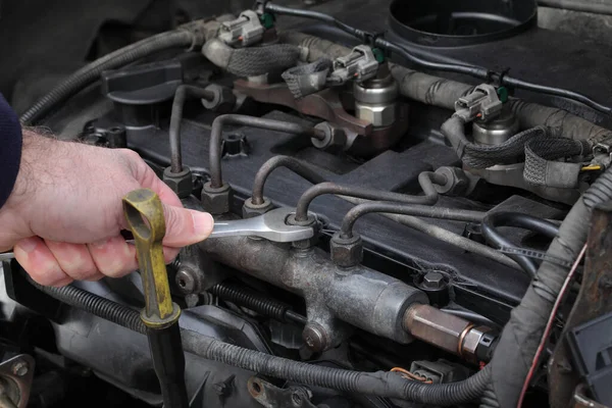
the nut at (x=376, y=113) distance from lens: 973 millimetres
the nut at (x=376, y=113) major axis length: 29 millimetres
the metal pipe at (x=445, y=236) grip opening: 7 millimetres
